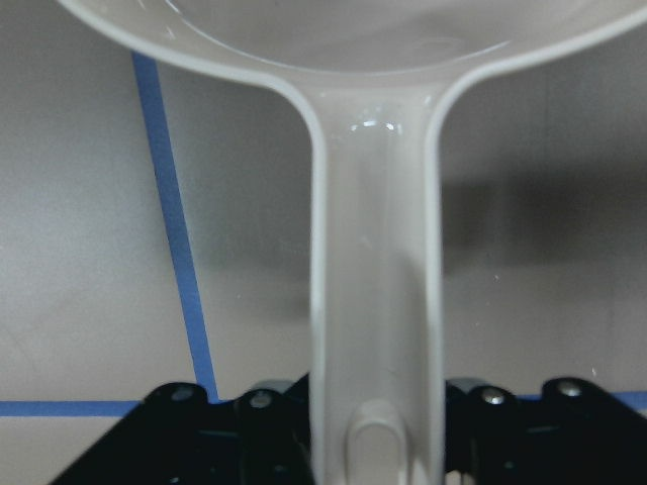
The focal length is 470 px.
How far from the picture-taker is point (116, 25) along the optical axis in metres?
0.164

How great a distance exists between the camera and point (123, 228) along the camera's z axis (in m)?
0.214

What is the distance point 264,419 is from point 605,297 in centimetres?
16.6

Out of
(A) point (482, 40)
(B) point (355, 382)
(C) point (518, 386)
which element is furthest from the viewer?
(C) point (518, 386)

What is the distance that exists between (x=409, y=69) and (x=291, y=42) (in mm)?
46

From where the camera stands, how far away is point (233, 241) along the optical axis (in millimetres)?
210

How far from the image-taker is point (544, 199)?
0.192 metres

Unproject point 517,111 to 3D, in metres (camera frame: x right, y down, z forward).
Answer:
(0.072, -0.051, 0.184)

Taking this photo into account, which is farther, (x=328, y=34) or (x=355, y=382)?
(x=328, y=34)

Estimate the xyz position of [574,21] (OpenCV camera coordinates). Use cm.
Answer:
(8.5, -7.7, 16.4)

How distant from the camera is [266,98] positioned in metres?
0.192

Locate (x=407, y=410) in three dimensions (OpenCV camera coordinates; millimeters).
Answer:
(21, 46, 128)

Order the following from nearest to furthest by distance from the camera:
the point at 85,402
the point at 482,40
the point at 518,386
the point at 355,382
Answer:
the point at 355,382 < the point at 482,40 < the point at 518,386 < the point at 85,402

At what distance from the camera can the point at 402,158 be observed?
141 mm

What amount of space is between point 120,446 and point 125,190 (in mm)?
142

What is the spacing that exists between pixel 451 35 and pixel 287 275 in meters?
0.117

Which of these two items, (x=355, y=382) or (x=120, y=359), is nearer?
(x=355, y=382)

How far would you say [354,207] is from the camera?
0.139 m

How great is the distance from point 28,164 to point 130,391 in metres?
0.119

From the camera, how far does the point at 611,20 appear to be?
0.159 meters

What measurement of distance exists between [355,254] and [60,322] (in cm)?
17.3

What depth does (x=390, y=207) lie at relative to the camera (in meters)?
0.139

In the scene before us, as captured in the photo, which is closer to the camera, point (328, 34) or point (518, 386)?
point (328, 34)
